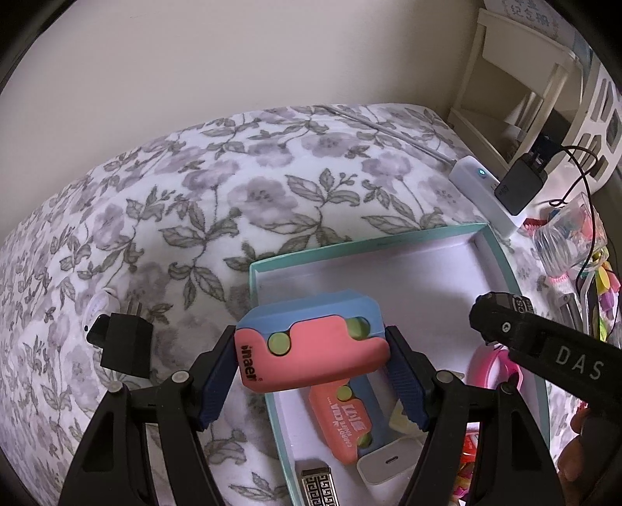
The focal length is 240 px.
Input: Depth estimate for the teal-rimmed box at <366, 245>, please. [metres]
Output: 0.183 m
Input: Please determine whether the black plug adapter at <124, 346> is closer to the camera than the floral blanket at <218, 195>. Answer yes or no.
Output: yes
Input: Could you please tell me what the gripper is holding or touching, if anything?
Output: A pink and blue item
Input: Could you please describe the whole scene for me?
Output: A black gripper holds a pink and blue item above a white tray with a teal rim, which contains several small objects. The tray rests on a surface covered in white fabric with a grey floral print, where a black plug adapter also lies. A white power strip with a black adapter plugged in and a clear container are towards the right, and a plain pale wall is behind.
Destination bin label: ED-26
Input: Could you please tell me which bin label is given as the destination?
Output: The destination bin label is ED-26.
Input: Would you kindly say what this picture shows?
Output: The picture shows a black gripper holding a pink and blue item over a teal-rimmed tray on a floral-patterned cloth.
